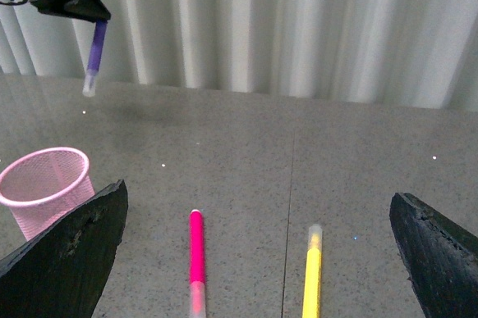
If this photo were flipped left-to-right, on which side would the cup appear, left or right? -> right
Was the camera aimed too far left to have the cup centred? -> no
